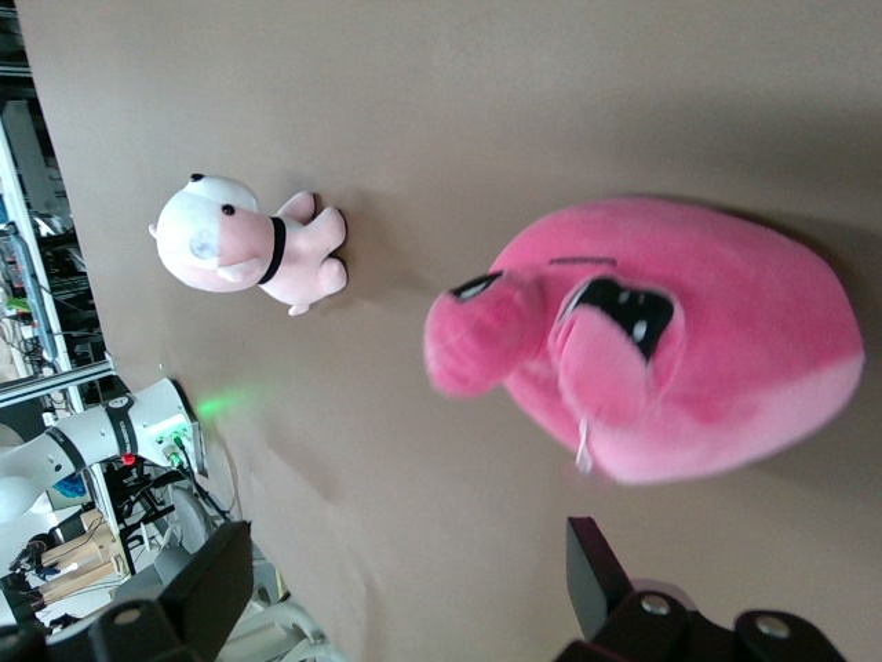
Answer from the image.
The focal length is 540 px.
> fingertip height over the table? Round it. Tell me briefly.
I'd estimate 25 centimetres.
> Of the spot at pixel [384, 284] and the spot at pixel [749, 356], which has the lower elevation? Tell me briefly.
It's the spot at pixel [384, 284].
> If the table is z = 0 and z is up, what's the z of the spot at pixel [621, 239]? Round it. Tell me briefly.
Its height is 10 centimetres.
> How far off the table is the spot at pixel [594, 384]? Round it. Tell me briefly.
It's 17 centimetres up.
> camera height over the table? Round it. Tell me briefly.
It's 33 centimetres up.
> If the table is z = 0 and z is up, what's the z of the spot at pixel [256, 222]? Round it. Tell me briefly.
Its height is 10 centimetres.
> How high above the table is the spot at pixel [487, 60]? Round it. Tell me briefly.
It's 0 centimetres up.
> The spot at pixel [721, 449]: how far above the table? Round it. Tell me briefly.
It's 11 centimetres up.
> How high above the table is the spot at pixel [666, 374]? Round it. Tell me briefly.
Its height is 14 centimetres.
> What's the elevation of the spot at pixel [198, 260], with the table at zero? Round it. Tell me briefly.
Its height is 16 centimetres.
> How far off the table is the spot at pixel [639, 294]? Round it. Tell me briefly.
It's 14 centimetres up.
